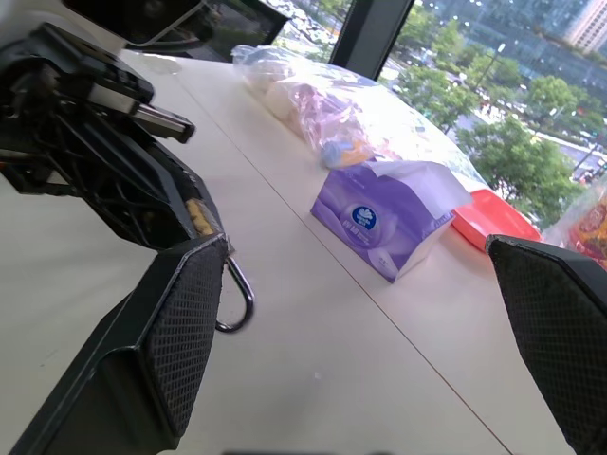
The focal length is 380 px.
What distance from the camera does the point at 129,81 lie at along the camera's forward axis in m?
0.131

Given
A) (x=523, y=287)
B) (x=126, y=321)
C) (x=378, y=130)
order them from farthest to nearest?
(x=378, y=130) → (x=523, y=287) → (x=126, y=321)

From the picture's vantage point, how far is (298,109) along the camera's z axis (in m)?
0.524

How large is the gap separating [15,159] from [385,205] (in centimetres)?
27.4

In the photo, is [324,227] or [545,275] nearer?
[545,275]

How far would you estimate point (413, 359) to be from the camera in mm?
293

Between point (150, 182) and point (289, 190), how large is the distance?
317 millimetres

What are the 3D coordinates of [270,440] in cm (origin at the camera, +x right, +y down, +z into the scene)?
(-1.6, 12.1, 20.9)

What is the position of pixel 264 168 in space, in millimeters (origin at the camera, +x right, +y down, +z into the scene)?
(-42, -71, 452)

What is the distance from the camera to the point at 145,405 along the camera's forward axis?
2.45 inches

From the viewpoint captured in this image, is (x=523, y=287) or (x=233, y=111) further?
(x=233, y=111)

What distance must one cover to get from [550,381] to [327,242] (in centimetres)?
30.3

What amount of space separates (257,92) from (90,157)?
0.504m

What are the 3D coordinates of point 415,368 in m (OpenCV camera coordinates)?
(0.090, 0.109, 0.287)

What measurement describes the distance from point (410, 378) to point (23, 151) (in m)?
0.272

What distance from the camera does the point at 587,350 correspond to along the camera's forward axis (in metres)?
0.065

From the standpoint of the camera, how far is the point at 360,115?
0.494 meters

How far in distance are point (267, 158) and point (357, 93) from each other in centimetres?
17.9

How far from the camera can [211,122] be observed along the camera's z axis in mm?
500

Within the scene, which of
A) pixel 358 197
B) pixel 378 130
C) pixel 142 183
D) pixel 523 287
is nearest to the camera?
pixel 523 287

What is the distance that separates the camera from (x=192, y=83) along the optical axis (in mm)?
574

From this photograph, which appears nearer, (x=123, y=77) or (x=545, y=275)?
(x=545, y=275)

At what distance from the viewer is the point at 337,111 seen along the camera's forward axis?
503mm
